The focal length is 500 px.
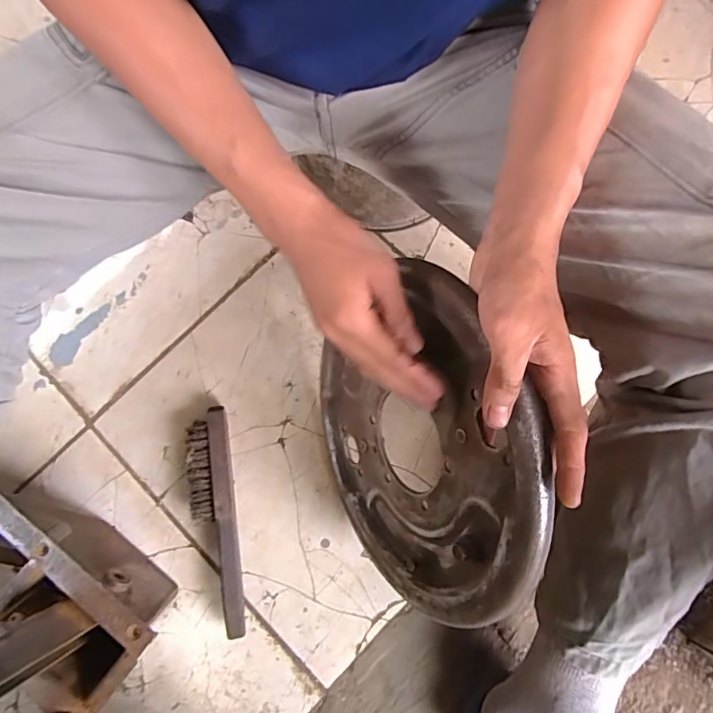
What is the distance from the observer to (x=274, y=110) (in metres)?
0.414

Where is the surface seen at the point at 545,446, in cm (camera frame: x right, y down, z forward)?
(11.8, 5.6, 29.5)

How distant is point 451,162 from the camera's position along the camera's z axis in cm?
38.5

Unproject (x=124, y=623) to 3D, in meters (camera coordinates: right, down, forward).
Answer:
(-0.190, 0.222, 0.424)

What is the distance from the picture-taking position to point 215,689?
1.743 ft

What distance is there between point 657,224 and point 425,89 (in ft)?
0.659

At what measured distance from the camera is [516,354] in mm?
274

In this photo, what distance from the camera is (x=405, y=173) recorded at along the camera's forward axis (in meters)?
0.417

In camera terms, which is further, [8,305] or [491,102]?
[8,305]

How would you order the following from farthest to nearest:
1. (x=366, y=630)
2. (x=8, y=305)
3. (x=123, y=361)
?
(x=123, y=361), (x=366, y=630), (x=8, y=305)

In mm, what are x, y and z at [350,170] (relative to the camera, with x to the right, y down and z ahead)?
(-3, -199, 542)

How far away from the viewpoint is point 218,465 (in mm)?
551

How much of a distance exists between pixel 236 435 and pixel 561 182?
442mm

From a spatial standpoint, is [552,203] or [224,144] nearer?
[552,203]

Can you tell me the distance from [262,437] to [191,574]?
6.51 inches

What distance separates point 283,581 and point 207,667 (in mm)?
116

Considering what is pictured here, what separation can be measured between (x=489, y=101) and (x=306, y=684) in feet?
1.899

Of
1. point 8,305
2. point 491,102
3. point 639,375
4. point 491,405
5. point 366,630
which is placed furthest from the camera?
point 366,630

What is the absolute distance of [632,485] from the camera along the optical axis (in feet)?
1.148

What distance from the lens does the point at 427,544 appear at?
0.434 meters

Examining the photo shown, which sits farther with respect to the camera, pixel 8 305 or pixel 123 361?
pixel 123 361

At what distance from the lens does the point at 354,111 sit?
406 millimetres

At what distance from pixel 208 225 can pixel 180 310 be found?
11.7 centimetres
